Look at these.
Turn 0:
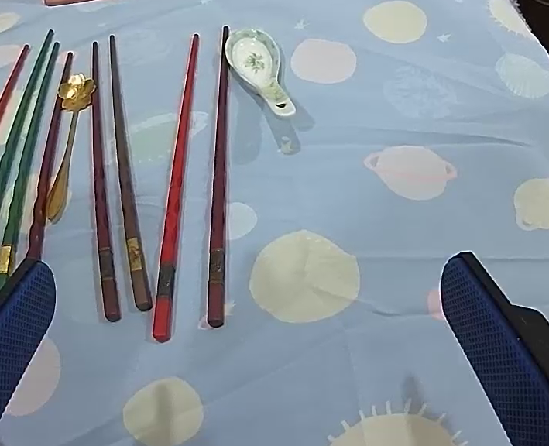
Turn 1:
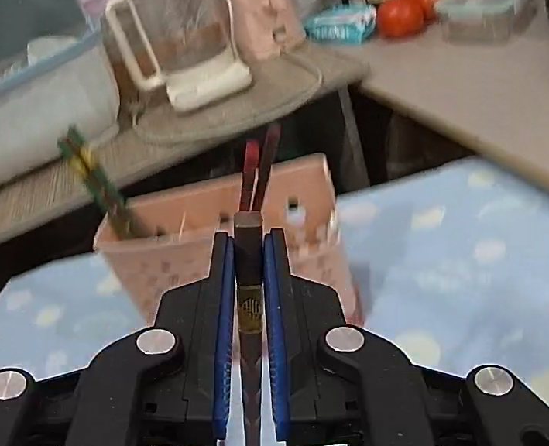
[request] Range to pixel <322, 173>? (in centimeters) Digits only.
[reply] 36.3
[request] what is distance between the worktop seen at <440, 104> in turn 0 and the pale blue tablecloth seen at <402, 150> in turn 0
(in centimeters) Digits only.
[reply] 5.3
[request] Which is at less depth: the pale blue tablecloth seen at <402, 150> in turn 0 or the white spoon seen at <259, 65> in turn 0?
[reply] pale blue tablecloth
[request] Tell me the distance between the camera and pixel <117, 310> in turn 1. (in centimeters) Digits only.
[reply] 50.8
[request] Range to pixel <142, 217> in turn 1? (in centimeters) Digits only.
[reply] 40.1
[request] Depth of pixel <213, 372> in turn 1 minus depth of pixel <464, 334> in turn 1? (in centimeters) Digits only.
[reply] -28.1
